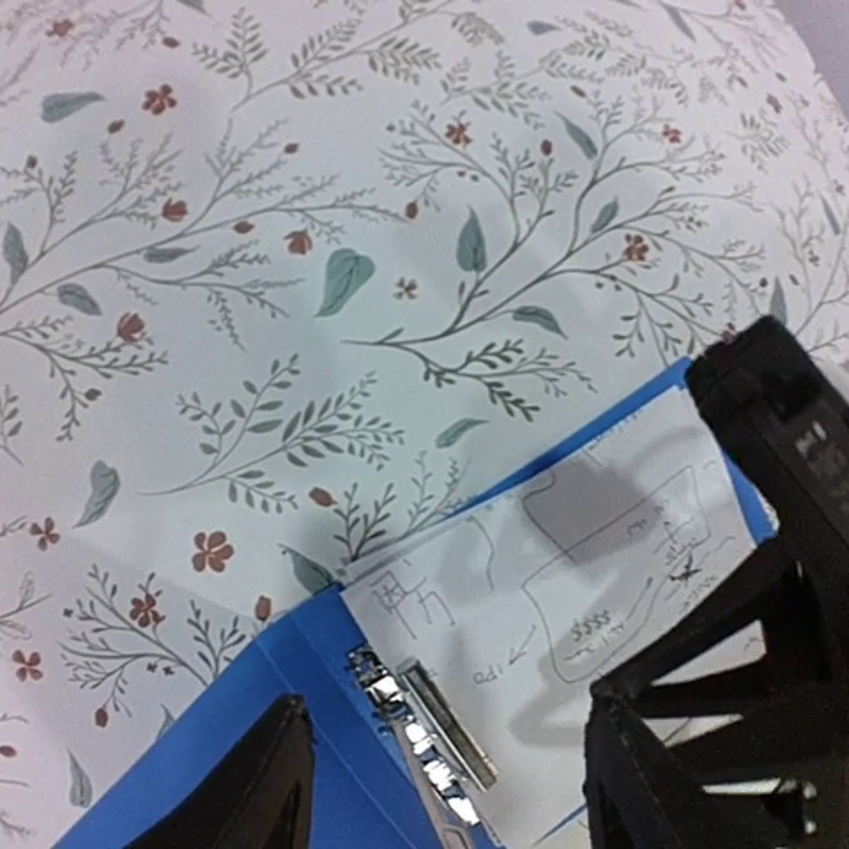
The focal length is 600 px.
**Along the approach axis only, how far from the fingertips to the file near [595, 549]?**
147 mm

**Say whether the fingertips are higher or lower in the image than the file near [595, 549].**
lower

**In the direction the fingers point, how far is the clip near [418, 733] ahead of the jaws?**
82 mm

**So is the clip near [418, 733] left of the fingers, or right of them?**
left

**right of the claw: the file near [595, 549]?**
yep

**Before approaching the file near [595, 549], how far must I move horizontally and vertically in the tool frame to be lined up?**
right by 64 mm / down by 75 mm

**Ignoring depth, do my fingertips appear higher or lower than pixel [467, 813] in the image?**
higher

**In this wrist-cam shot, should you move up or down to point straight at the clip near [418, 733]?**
down

